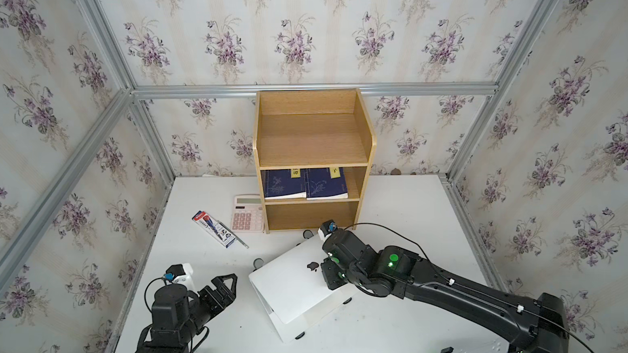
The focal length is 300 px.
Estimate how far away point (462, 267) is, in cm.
97.6
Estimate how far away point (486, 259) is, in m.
1.040
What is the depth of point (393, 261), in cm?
52.1
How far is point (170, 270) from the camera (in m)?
0.651
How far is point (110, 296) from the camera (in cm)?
87.7
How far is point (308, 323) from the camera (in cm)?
83.6
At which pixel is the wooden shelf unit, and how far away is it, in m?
(332, 130), 0.915 m
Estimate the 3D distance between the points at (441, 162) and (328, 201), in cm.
61.9
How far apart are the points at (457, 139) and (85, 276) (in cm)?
131.6
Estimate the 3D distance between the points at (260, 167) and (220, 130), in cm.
40.9
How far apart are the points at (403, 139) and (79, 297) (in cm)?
115.8
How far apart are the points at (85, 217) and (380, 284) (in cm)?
77.3
